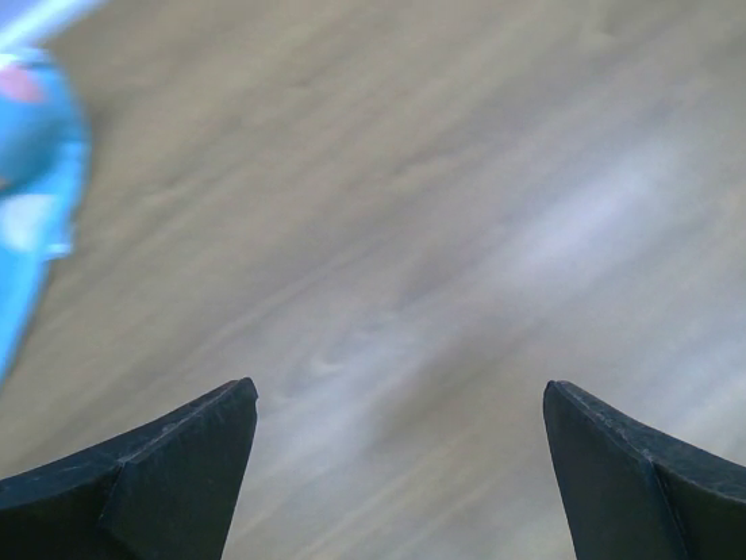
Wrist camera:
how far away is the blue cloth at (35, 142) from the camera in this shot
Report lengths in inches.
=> Around 13.4 inches.
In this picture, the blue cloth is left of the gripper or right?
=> Left.
